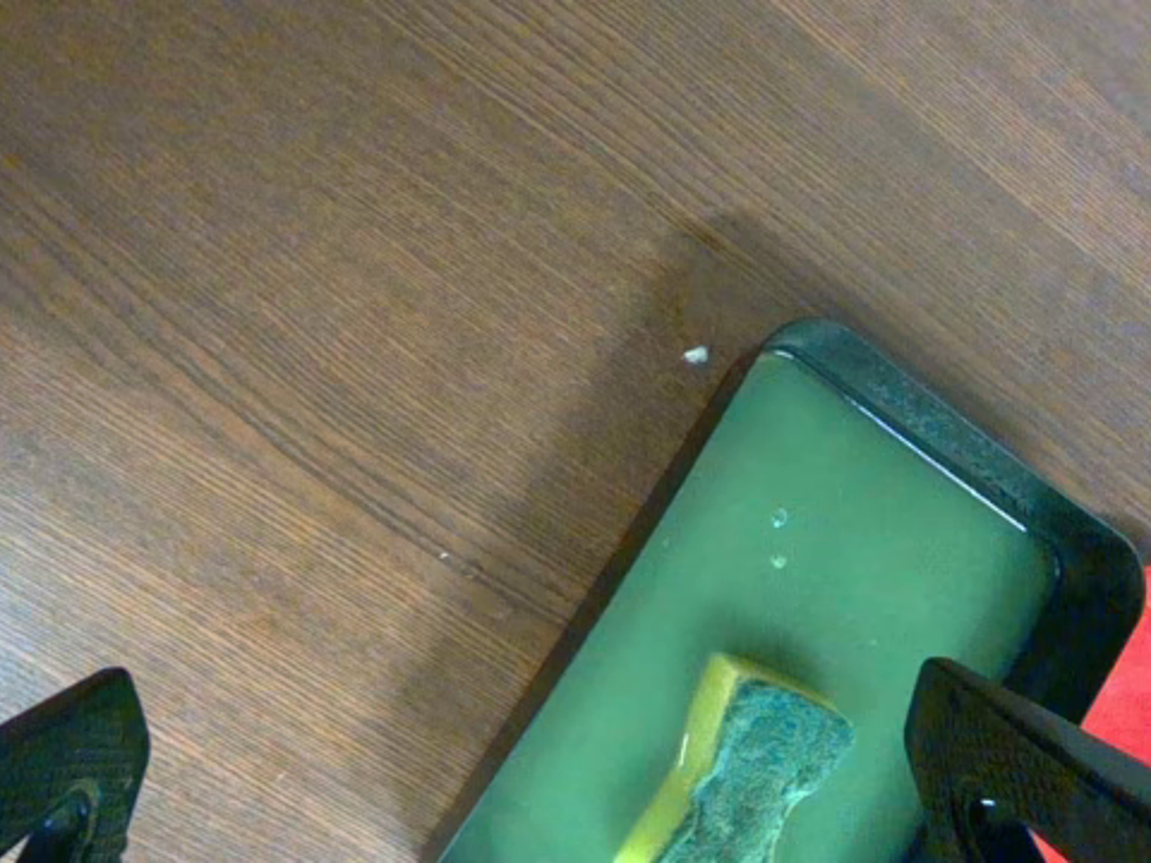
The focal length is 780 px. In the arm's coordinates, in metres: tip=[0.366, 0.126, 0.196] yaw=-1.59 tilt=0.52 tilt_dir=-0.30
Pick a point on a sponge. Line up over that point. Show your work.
Sponge: at (766, 741)
Going straight down, the gripper lands at: (444, 545)
Offset right in the picture ≈ 0.119 m
Offset up in the picture ≈ -0.072 m
Picture right, in the arm's axes = (cos(yaw), sin(yaw)) = (cos(-1.59), sin(-1.59)) = (-0.019, -1.000)
Picture up, in the arm's axes = (-sin(yaw), cos(yaw)) = (1.000, -0.019)
Move = offset right × picture right + offset up × picture up = 0.119 × (-0.019, -1.000) + (-0.072) × (1.000, -0.019) = (-0.074, -0.118) m
Goal = tip + move = (0.366, 0.126) + (-0.074, -0.118) = (0.292, 0.008) m
Distance to move = √((-0.074)² + (-0.118)²) = 0.139 m
Lined up already (within 0.02 m)? 0.139 ≥ 0.02, so no
